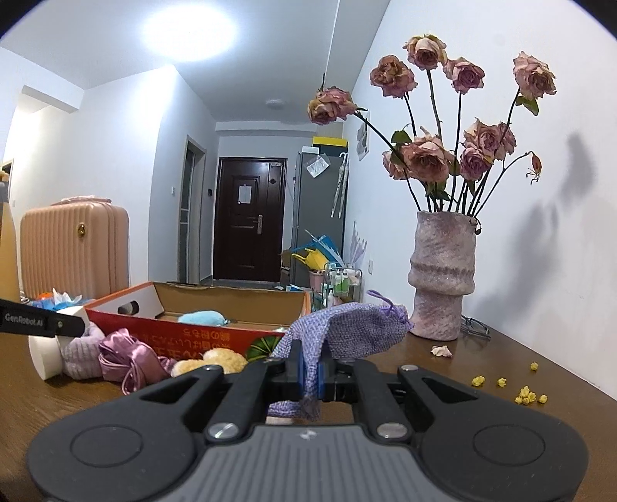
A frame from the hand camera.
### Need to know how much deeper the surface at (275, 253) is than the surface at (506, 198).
The surface at (275, 253) sits 431 centimetres further back.

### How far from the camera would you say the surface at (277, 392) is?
About 9 centimetres.

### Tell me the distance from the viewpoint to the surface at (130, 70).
Its depth is about 209 centimetres.

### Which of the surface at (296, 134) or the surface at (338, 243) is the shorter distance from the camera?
The surface at (338, 243) is closest.

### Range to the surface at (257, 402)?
Estimated at 7 centimetres.

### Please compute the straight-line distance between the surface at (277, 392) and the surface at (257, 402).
About 2 centimetres, straight-line.

